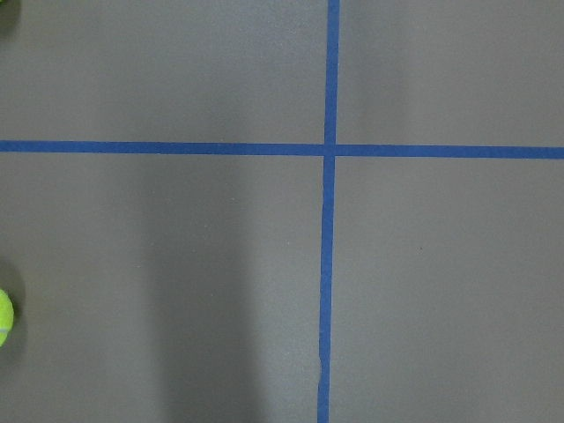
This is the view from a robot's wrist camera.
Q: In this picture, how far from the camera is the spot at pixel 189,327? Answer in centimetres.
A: 36.2
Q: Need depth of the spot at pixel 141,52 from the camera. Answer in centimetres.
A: 35.0
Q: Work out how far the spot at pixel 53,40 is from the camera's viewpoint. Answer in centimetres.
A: 35.1
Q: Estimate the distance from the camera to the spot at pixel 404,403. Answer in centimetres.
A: 36.1
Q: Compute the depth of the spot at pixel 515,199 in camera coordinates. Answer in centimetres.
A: 34.9
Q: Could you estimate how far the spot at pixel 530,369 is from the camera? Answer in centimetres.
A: 35.7
